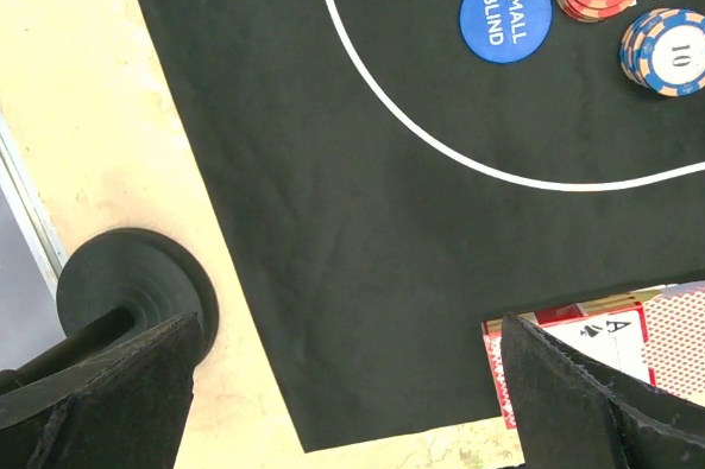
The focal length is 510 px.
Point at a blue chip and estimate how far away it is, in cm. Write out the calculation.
Location: (508, 0)
Endpoints: (460, 15), (551, 15)
Size in pixels = 551 - 460 = 91 px
True size ≈ 4.8 cm
Depth = focal length * true size / size in pixels = 510 * 4.8 / 91 = 26.9 cm
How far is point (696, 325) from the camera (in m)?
0.285
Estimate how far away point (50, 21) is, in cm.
30.7
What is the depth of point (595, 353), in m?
0.294
